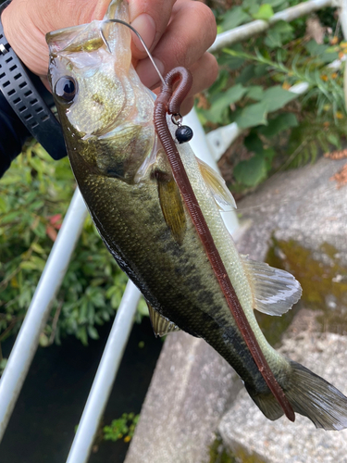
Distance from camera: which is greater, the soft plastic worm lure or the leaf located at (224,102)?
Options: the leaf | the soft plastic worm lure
the leaf
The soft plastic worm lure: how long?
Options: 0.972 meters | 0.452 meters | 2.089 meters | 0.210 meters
0.210 meters
